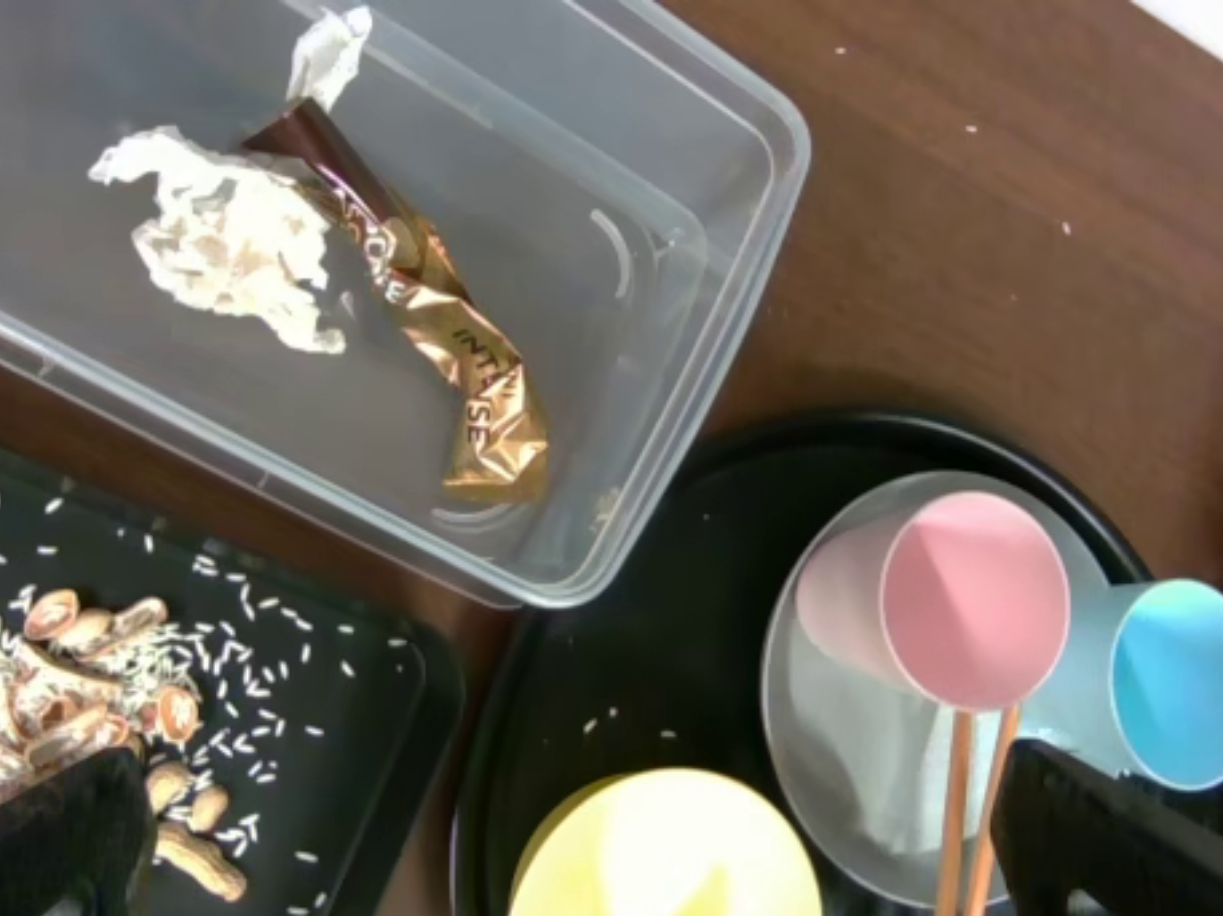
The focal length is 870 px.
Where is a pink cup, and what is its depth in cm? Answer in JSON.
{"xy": [932, 590], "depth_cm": 32.2}
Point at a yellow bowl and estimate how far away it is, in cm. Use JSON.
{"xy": [665, 879], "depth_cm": 35.0}
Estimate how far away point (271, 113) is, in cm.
34.5
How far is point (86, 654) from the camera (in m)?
0.304
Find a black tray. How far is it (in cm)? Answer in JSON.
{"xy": [338, 804], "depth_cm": 32.5}
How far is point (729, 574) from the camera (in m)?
0.375
